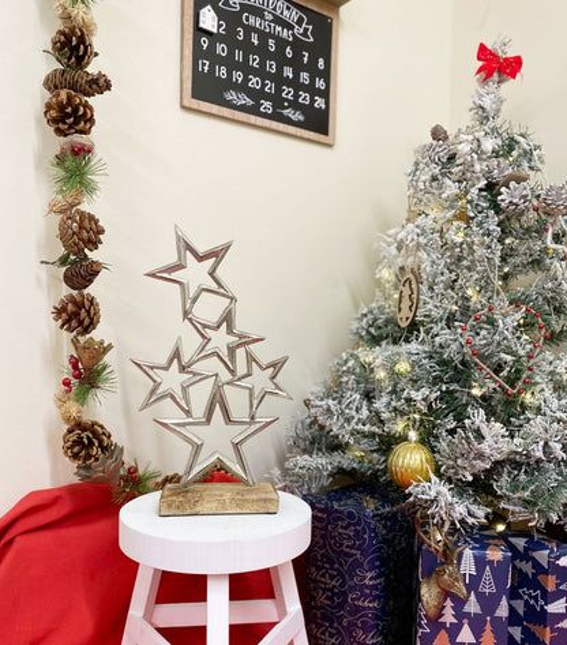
Q: How far are the pine needle sprig at 78,173 and the red heart ornament at 528,351 from each other? Answer in a sentence.
A: A straight line from the pine needle sprig at 78,173 to the red heart ornament at 528,351 would be 2 ft long.
Q: Quick one: depth of the red heart ornament? Answer in a sentence.
A: The red heart ornament sits 5 ft from the camera.
Q: distance the spot at pixel 555,67 and the small silver star at 183,265
Answer in a sentence.
A: The actual distance between the spot at pixel 555,67 and the small silver star at 183,265 is close to 3 ft.
Q: From where this photo was taken, how far away is the pine cone at 77,82? Answer in a sentence.
A: The pine cone at 77,82 is at a depth of 4 ft.
Q: Please estimate how far the pine cone at 77,82 lies from the gold ornament ball at 410,464. Answer in a sentence.
A: Between the pine cone at 77,82 and the gold ornament ball at 410,464, the distance is 2 ft.
Q: Report the depth value at the small silver star at 183,265. Answer in a sentence.
A: The small silver star at 183,265 has a depth from the camera of 4 ft.
Q: Determine the distance from the spot at pixel 17,102 to the spot at pixel 562,492. Answer in a sentence.
A: The actual distance between the spot at pixel 17,102 and the spot at pixel 562,492 is close to 3 ft.
Q: Is the pine needle sprig at 78,173 out past 9 ft from the camera?
A: nope
